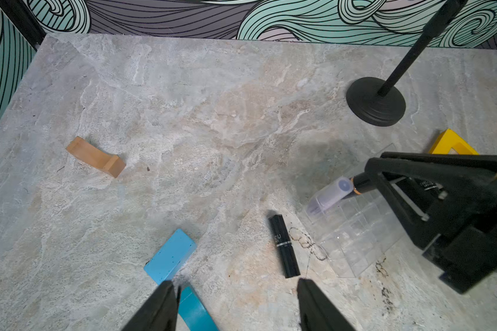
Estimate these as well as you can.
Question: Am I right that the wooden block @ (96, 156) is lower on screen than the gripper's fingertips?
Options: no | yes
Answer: no

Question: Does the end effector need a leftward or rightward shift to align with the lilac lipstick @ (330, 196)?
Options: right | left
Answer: right

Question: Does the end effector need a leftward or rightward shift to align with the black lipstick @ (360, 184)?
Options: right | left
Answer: right

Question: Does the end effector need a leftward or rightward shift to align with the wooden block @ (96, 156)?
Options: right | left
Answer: left

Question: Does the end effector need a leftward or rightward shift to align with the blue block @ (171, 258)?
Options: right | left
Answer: left

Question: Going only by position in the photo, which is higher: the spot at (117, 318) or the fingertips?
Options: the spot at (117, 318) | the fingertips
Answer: the fingertips

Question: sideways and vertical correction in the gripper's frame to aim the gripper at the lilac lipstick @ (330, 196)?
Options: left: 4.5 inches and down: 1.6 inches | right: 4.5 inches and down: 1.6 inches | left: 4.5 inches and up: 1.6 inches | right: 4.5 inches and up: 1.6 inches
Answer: right: 4.5 inches and down: 1.6 inches

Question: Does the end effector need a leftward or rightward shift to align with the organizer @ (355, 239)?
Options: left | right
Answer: right

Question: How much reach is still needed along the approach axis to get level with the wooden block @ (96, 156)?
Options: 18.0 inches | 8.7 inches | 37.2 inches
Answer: 8.7 inches

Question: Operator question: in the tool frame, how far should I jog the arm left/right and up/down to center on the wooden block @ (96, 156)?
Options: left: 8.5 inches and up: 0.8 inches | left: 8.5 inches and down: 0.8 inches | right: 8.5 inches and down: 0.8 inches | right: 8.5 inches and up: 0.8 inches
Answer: left: 8.5 inches and down: 0.8 inches

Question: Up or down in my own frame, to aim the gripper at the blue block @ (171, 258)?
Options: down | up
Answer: down

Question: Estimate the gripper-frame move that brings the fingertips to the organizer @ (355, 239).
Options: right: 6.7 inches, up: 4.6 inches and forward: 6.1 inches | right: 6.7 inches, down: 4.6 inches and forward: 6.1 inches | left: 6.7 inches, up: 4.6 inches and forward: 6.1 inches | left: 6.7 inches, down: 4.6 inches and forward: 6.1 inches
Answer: right: 6.7 inches, down: 4.6 inches and forward: 6.1 inches

